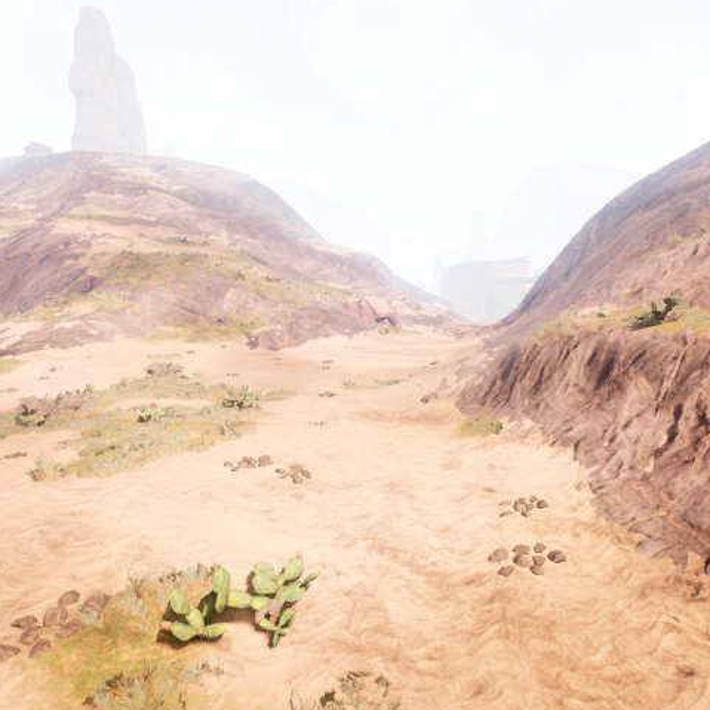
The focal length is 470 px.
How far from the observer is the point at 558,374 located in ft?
31.0

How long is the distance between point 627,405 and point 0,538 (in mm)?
8853

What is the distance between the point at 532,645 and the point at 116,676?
129 inches

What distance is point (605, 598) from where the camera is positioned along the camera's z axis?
421 centimetres

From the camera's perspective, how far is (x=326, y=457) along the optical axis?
8.98 meters

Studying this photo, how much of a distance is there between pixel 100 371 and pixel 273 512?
51.1 feet

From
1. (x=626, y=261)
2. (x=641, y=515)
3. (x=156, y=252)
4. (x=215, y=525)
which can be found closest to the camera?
(x=641, y=515)

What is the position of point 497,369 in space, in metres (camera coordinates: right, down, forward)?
(3.73, 0.40, 11.99)

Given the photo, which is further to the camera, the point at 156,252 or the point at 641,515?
the point at 156,252

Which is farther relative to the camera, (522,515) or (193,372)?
(193,372)

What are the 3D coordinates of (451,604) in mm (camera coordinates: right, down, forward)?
(929, 2371, 4401)

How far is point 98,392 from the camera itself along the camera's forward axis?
16.5m

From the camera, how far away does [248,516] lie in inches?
258

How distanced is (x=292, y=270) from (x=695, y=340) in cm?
5072

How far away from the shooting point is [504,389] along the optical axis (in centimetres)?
1083

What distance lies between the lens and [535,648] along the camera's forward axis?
12.3 feet

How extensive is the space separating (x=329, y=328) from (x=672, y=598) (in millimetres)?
30509

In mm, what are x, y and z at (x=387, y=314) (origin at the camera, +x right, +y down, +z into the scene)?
(2992, -3418, 40997)

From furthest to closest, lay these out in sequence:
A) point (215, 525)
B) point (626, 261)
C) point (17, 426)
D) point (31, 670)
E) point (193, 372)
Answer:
point (193, 372) > point (626, 261) > point (17, 426) > point (215, 525) > point (31, 670)

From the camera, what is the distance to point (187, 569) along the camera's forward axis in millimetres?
5078

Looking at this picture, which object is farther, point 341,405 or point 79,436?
point 341,405

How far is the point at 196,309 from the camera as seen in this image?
29349 mm

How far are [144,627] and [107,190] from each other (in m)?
65.3
